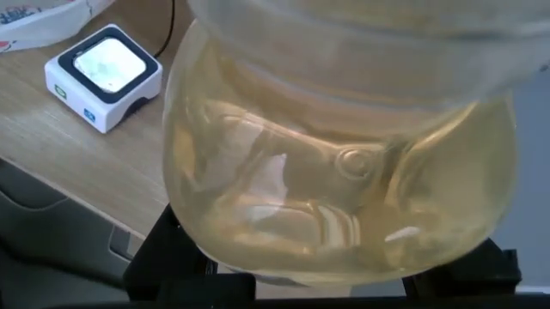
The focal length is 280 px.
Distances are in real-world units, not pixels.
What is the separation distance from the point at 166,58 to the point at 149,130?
13.6 centimetres

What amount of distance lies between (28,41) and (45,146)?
0.138m

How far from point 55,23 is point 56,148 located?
16.4 centimetres

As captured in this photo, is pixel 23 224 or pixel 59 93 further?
pixel 23 224

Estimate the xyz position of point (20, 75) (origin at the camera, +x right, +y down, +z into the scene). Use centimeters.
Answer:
(-32.5, -9.8, 35.5)

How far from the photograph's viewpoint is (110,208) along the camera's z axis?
356 millimetres

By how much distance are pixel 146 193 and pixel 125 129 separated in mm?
99

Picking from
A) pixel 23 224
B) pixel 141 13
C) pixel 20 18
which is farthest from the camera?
pixel 23 224

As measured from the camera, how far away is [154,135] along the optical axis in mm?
415

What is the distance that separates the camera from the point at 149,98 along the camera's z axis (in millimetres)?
419

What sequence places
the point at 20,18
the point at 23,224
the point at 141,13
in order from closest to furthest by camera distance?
the point at 20,18 → the point at 141,13 → the point at 23,224

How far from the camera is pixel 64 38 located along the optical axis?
387mm

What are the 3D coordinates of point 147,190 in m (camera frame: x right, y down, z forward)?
(-0.174, 0.052, 0.384)

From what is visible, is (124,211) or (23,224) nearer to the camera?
(124,211)

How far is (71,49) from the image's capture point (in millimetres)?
351

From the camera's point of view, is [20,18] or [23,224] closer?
[20,18]

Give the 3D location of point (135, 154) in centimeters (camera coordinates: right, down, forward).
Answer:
(-19.6, 0.2, 39.3)

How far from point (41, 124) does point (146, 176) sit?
0.458ft

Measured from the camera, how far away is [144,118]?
41.7cm

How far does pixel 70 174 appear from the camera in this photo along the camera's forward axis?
0.347 metres

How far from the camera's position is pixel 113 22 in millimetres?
444

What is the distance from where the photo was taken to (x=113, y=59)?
0.370 metres

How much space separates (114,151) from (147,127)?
0.057 meters
